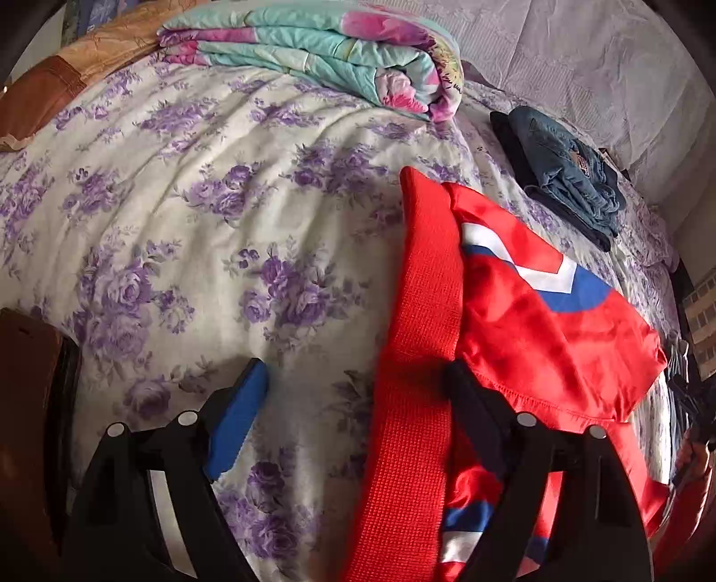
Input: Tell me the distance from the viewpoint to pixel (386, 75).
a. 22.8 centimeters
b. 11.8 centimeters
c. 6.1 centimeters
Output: a.
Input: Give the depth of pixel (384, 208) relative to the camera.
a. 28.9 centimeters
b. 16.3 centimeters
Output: b.
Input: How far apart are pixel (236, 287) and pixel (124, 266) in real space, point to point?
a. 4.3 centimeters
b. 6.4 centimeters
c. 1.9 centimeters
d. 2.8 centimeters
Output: b.
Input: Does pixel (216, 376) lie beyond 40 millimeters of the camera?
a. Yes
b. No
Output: a.
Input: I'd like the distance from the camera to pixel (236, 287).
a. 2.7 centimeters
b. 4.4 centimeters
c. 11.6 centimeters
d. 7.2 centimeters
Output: c.
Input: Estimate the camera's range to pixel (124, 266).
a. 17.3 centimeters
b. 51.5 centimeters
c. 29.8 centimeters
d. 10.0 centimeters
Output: d.
